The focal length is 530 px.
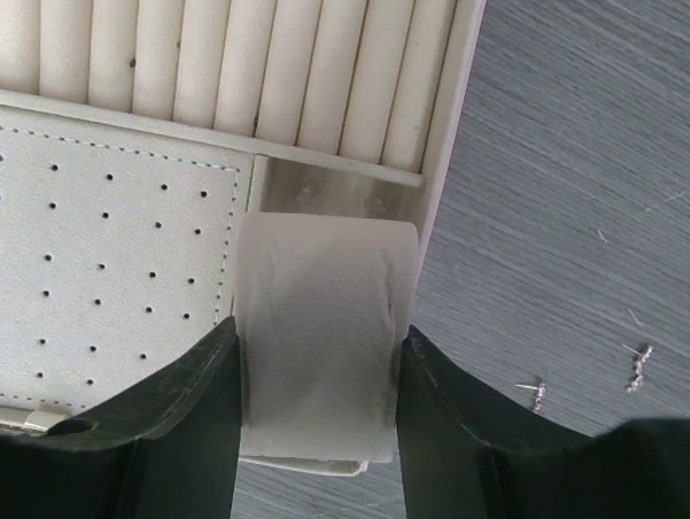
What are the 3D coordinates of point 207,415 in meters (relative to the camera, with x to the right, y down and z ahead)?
(-0.026, 0.029, 0.095)

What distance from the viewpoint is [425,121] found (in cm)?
16.4

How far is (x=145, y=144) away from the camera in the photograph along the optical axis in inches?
6.16

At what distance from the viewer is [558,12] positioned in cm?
22.4

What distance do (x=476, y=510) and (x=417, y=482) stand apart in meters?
0.04

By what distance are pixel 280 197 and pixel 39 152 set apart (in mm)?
73

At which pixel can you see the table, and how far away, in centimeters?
(594, 152), 24.1 centimeters

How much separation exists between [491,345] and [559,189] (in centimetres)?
8.1

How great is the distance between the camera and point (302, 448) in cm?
13.3

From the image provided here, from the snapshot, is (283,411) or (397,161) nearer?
(283,411)

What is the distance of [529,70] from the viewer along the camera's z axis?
0.23 metres

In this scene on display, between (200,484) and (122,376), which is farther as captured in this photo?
(122,376)

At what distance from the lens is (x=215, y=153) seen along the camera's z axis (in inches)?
6.24

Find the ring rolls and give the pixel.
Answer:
(166,43)

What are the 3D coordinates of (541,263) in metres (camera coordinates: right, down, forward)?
(0.094, 0.002, 0.253)

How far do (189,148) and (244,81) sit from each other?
26 millimetres

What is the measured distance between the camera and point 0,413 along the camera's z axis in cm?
16.8

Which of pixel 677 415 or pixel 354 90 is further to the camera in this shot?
pixel 677 415

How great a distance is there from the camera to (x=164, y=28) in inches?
6.05
